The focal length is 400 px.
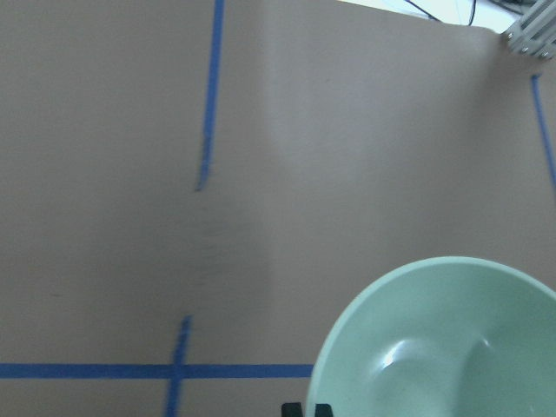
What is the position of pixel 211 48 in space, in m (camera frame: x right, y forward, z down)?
(-0.069, 0.414, -0.167)

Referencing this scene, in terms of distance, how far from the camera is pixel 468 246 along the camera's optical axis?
0.418m

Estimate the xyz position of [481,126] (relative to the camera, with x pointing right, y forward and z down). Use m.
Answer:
(0.241, 0.479, -0.100)

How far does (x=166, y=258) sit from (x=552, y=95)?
0.528m

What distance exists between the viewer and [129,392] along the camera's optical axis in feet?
0.969

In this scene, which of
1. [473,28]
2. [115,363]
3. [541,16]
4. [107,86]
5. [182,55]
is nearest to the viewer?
[115,363]

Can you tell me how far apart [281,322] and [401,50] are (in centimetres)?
35.1

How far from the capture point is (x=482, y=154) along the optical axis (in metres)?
0.465

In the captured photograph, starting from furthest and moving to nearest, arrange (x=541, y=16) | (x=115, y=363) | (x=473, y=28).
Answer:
(x=473, y=28)
(x=541, y=16)
(x=115, y=363)

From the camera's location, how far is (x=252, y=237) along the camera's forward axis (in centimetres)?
35.9

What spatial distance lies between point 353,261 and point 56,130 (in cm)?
28.7

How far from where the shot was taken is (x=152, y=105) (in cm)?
37.7

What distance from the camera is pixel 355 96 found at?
44.4 cm

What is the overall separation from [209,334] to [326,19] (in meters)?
0.369

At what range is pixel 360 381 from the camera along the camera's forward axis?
19.6cm

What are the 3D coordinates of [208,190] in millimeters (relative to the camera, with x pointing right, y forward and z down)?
(-63, 363, -18)

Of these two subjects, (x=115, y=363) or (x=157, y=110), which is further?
(x=157, y=110)

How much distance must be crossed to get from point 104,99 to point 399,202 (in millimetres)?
300

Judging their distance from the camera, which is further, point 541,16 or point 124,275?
point 541,16

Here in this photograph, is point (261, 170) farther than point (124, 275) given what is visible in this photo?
Yes

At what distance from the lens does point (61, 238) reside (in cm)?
31.9

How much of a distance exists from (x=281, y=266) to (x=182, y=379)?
0.397 ft

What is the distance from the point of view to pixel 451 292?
198 mm
